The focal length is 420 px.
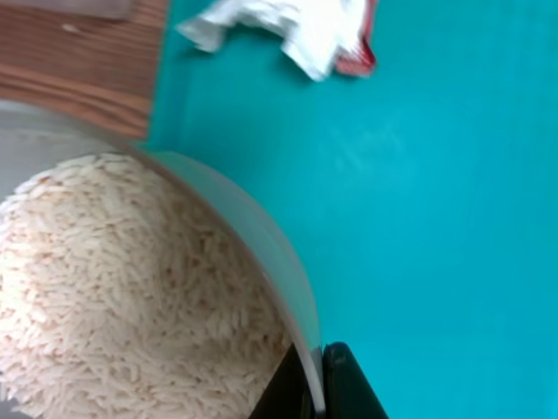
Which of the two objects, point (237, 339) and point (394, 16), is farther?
point (394, 16)

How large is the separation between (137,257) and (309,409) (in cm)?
7.7

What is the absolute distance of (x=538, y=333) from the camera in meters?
0.259

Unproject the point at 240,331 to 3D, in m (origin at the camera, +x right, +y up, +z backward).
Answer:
(-0.011, -0.035, -0.121)

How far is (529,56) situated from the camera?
25.3cm

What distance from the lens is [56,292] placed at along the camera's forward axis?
13.0 cm

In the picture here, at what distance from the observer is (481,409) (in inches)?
10.21

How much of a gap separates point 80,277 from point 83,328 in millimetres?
16

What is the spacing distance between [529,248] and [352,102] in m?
0.149

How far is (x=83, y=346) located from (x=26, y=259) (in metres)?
0.030

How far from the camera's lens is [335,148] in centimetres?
25.0

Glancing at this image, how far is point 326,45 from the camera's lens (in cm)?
22.0

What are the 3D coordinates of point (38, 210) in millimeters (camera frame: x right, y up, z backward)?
(-67, 0, -124)

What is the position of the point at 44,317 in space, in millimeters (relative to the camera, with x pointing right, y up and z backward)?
(-69, -32, -131)

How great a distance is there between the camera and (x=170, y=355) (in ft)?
0.418

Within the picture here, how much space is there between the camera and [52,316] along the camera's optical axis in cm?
13.1

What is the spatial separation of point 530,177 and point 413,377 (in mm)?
149

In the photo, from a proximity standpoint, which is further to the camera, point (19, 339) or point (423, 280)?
point (423, 280)

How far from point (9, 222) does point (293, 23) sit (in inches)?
6.18

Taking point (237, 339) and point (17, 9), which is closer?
point (237, 339)

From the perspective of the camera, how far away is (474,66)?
252 millimetres
